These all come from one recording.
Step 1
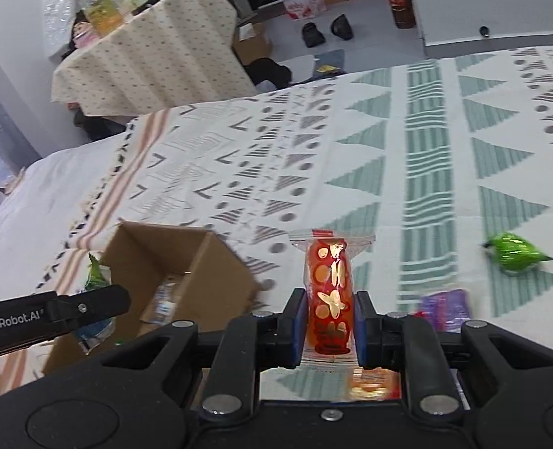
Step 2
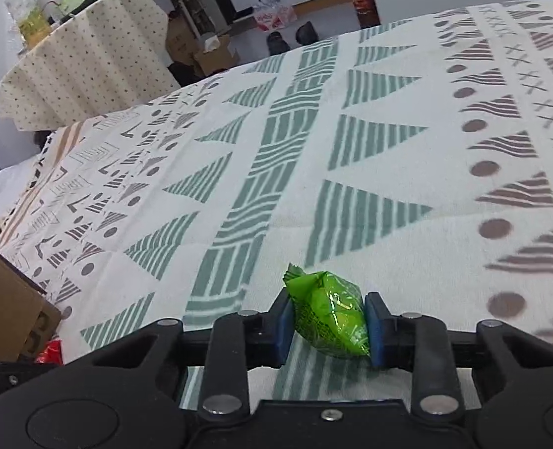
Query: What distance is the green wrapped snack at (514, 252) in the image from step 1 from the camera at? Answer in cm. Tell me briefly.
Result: Estimated at 25.8 cm.
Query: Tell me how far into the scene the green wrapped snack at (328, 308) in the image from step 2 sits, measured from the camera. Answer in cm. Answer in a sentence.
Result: The camera is 12.7 cm from the green wrapped snack at (328, 308) in the image from step 2.
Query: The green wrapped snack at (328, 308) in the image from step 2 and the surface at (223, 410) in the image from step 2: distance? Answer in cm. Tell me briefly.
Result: Somewhere around 7.5 cm.
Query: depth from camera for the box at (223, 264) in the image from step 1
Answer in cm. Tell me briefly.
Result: About 32.6 cm.
